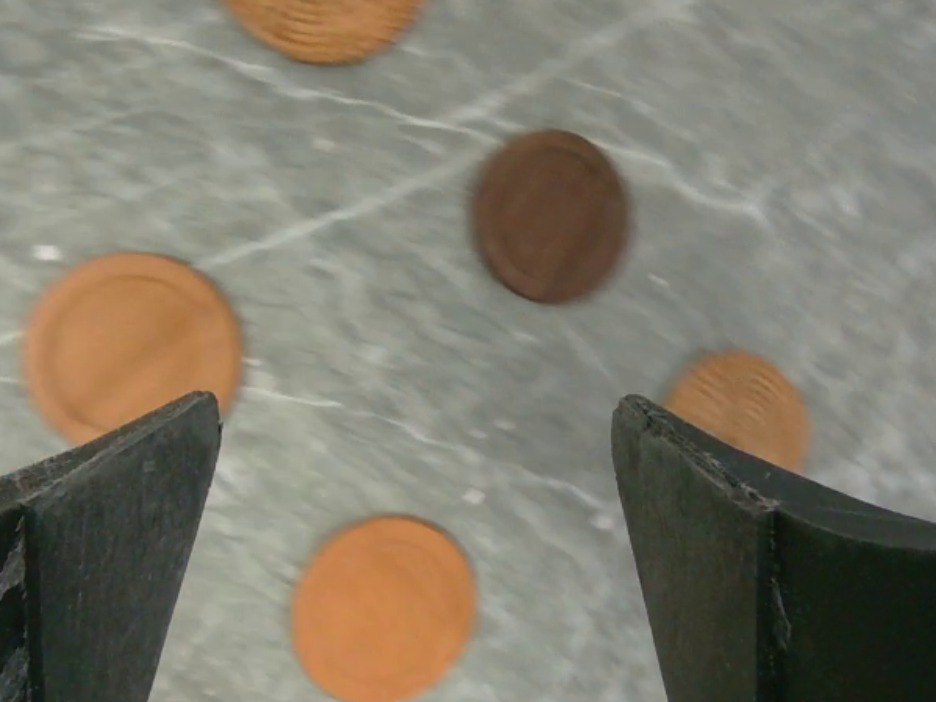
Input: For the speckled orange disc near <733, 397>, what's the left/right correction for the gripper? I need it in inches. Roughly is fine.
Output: Estimate: 7 inches right.
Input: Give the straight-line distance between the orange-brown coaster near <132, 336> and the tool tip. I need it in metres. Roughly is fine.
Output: roughly 0.20 metres
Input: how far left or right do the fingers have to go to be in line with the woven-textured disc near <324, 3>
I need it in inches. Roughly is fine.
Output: Around 2 inches left.
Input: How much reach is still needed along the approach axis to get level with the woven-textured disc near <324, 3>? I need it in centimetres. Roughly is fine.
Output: Around 24 centimetres forward.
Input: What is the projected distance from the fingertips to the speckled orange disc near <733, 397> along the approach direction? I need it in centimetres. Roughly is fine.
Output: Approx. 13 centimetres.
